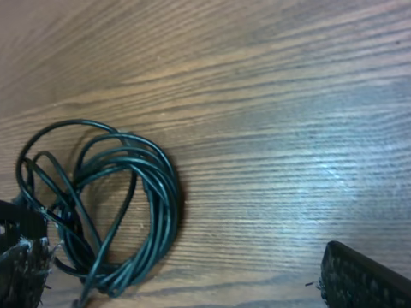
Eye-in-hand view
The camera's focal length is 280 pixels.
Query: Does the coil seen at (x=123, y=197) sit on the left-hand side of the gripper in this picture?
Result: Yes
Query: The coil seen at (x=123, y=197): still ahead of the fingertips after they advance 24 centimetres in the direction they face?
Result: No
